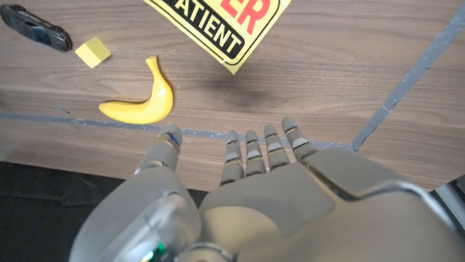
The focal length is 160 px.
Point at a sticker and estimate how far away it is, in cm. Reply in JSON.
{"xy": [226, 26], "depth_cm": 19.9}
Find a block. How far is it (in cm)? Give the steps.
Position in the image: (92, 52)
Opposite edges: (83, 60), (103, 44)
Span in pixels = √((103 - 83)² + (60 - 44)²) = 26 px
True span ≈ 3.5 cm
Distance from the camera = focal length × true span / span in pixels = 160 × 3.5 / 26 = 21.5 cm
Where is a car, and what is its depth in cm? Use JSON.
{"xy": [36, 28], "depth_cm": 22.0}
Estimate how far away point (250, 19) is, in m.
0.190
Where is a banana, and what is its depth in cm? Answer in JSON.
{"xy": [158, 100], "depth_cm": 26.3}
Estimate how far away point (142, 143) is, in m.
0.401
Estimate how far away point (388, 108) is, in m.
0.243
